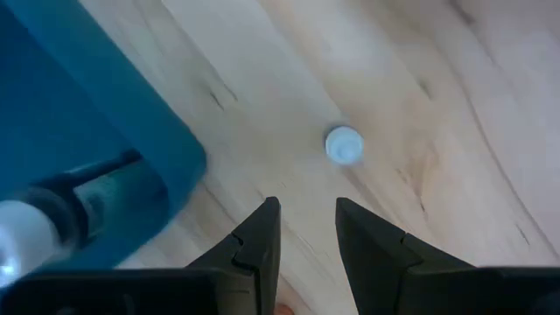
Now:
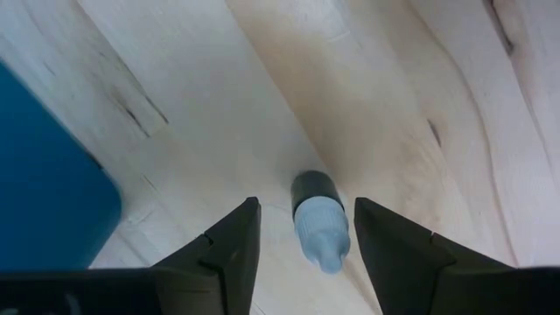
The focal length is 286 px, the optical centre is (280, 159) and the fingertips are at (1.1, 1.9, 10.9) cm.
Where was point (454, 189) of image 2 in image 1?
[448, 131]
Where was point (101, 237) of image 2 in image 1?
[191, 183]
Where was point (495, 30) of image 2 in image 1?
[455, 12]
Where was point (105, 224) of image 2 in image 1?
[193, 174]
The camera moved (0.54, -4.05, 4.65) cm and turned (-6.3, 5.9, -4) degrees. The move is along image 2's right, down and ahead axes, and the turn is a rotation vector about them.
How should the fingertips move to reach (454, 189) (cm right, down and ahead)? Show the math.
Same point in image 1: (448, 131)
Lens distortion: small
Corrected for the turn = (448, 131) rotated by (6.3, -5.9, 4) degrees = (415, 112)
Parallax in y = 112 − 189 = -77 px
Pixels from centre = 112 − 159 = -47 px
Depth = (focal length × move down − pixels from centre × move ahead) / parallax = (286 × (-4.05) − (-47) × 4.65) / (-77) = (-1158.3 − (-218.55)) / (-77) = -939.75 / (-77) = 12.2 cm
Right of the camera = (x − centre x) × depth / focal length = (454 − 280) × 12.2 / 286 = 7.4 cm
Down from the camera = (y − centre y) × depth / focal length = (189 − 159) × 12.2 / 286 = 1.3 cm
Offset = (right, down, depth) − fingertips = (7.4, 1.3, 12.2) − (1.1, 1.9, 10.9) = (6.3, -0.6, 1.3) cm
Between the fingers? no
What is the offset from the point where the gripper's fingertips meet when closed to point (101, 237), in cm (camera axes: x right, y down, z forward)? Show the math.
Same point in image 1: (191, 183)
Lens distortion: small
Corrected for the turn = (191, 183) rotated by (6.3, -5.9, 4) degrees = (157, 144)
Parallax in y = 144 − 237 = -93 px
Pixels from centre = 144 − 159 = -15 px
Depth = (focal length × move down − pixels from centre × move ahead) / parallax = (286 × (-4.05) − (-15) × 4.65) / (-93) = (-1158.3 − (-69.75)) / (-93) = -1088.55 / (-93) = 11.7 cm
Right of the camera = (x − centre x) × depth / focal length = (101 − 280) × 11.7 / 286 = -7.3 cm
Down from the camera = (y − centre y) × depth / focal length = (237 − 159) × 11.7 / 286 = 3.2 cm
Offset = (right, down, depth) − fingertips = (-7.3, 3.2, 11.7) − (1.1, 1.9, 10.9) = (-8.4, 1.3, 0.8) cm
Between the fingers? no
